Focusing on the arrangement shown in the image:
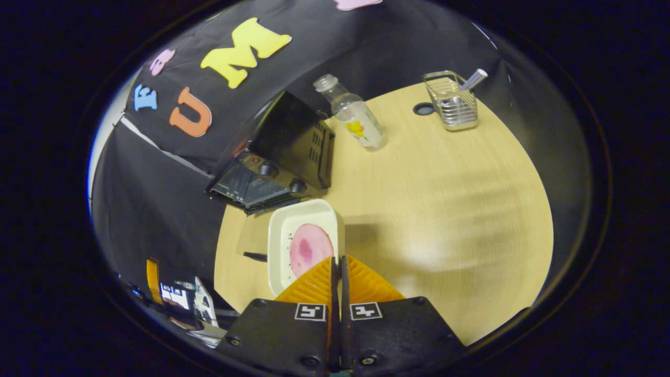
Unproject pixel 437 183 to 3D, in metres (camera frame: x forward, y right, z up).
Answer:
(0.233, 0.161, 0.017)

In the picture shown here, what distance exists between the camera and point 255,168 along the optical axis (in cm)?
27.3

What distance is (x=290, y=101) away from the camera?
338mm

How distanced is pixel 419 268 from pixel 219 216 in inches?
51.98

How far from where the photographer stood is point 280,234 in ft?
0.740

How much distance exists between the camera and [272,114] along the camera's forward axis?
0.932 ft

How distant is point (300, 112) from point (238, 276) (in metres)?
0.644

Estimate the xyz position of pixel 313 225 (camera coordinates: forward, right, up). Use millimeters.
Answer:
(188, -26, -44)

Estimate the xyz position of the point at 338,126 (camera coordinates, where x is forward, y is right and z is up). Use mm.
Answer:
(473, 8, 222)

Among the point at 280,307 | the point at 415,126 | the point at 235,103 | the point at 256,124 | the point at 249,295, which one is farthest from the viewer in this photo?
the point at 235,103

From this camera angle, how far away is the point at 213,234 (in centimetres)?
101.3

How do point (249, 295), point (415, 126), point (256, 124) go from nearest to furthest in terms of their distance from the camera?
point (256, 124), point (415, 126), point (249, 295)

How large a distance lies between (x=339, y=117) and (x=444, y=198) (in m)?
0.230

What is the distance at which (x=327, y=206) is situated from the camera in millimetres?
171

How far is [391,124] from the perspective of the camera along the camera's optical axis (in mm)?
356

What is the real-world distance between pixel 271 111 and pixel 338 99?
140mm

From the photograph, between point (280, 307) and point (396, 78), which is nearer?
point (280, 307)

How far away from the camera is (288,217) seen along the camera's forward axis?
8.99 inches

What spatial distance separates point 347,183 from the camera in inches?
13.72

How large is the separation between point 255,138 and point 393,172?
249 millimetres

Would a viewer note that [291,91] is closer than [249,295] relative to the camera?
No

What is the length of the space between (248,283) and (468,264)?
0.573m

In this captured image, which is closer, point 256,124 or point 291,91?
point 256,124
